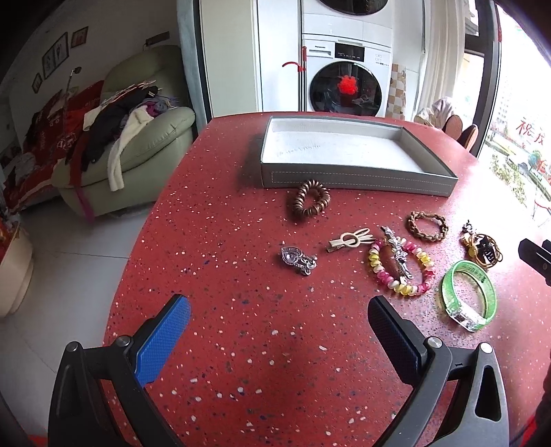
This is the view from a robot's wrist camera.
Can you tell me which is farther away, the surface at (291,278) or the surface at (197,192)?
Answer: surface at (197,192)
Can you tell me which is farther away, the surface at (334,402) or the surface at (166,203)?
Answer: surface at (166,203)
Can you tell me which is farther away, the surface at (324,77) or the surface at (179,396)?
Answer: surface at (324,77)
